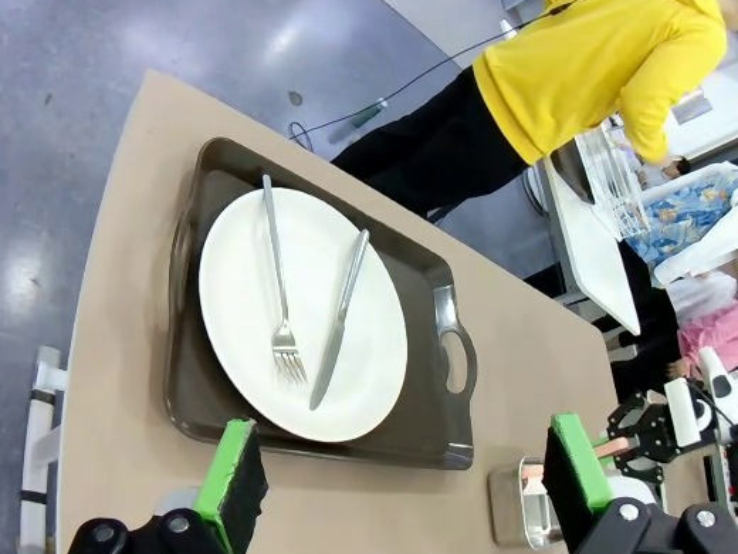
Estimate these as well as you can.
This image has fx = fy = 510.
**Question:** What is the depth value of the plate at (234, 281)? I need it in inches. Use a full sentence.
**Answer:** The plate at (234, 281) is at a depth of 17.4 inches.

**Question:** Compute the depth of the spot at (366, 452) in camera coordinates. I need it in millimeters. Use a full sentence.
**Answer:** The distance between the lens and the spot at (366, 452) is 493 millimeters.

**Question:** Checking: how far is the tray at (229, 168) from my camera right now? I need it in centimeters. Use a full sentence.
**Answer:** The depth of the tray at (229, 168) is 49.3 centimeters.

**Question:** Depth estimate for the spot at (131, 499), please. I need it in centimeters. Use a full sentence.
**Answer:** The spot at (131, 499) lies at roughly 31.8 centimeters from the camera.

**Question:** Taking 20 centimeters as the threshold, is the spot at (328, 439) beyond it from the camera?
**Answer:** yes

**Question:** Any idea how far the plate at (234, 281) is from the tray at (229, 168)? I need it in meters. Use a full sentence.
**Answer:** The estimated distance from the tray at (229, 168) to the plate at (234, 281) is 0.126 meters.

